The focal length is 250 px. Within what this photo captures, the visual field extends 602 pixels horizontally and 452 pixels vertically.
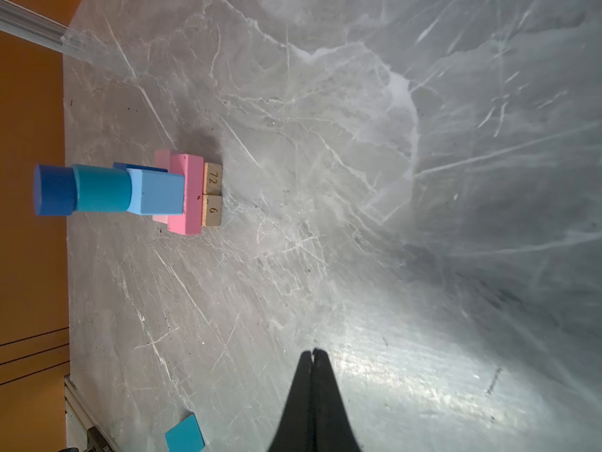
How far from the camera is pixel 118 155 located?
37.9 centimetres

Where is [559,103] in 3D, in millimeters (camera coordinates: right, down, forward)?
(98, -43, 90)

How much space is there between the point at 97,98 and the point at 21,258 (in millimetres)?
364

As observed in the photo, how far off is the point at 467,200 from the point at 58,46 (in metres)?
0.865

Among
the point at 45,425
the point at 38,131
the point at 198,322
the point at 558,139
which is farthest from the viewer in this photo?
the point at 45,425

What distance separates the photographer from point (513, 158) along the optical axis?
99 mm

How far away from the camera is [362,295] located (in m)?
0.144

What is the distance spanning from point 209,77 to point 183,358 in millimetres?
261

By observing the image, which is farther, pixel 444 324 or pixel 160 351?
pixel 160 351

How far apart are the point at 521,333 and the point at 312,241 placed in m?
0.110

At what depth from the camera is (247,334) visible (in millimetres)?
208

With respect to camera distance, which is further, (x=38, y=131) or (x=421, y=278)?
(x=38, y=131)

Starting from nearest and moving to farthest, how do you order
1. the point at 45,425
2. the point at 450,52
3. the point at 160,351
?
the point at 450,52, the point at 160,351, the point at 45,425

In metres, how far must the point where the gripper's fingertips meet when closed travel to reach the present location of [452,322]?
0.070

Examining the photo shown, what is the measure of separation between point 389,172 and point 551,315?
8.6 centimetres

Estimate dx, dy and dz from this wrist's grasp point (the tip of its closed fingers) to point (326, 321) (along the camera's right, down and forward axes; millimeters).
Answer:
(12, 8, 64)

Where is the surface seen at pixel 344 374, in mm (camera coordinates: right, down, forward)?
(26, 83, 153)

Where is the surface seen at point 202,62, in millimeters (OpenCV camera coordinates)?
(-91, -143, 238)

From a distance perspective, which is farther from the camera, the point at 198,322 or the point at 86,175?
the point at 198,322

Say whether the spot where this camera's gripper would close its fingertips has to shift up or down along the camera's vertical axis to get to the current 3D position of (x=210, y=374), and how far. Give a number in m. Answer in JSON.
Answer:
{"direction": "down", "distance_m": 0.080}

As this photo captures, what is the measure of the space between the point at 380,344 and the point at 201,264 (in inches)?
7.01

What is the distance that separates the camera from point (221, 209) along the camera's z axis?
0.224m

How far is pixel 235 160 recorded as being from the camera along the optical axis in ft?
0.694

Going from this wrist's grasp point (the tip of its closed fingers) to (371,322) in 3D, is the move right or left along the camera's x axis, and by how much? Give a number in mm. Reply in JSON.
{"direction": "right", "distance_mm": 36}

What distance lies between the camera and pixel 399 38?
12.6 cm

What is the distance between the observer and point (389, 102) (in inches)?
5.13

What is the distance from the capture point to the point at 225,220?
0.222 m
